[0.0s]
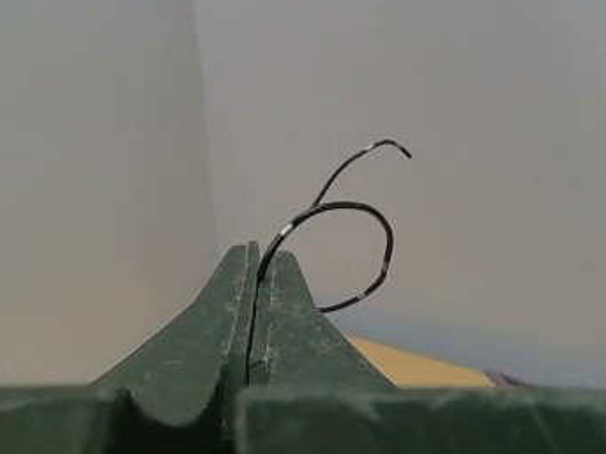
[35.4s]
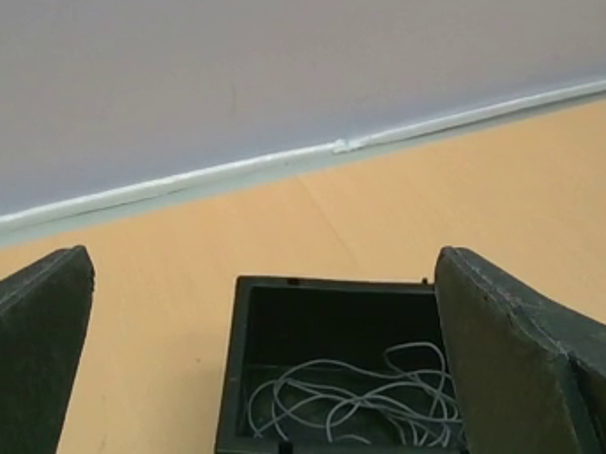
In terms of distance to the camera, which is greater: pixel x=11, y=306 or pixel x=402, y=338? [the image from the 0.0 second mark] Of pixel x=11, y=306 and pixel x=402, y=338, the more remote from the camera is pixel x=402, y=338.
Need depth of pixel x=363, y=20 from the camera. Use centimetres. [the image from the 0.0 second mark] Pixel x=363, y=20 appears at a camera distance of 82.8 cm.
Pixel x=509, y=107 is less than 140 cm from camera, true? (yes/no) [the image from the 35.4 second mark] Yes
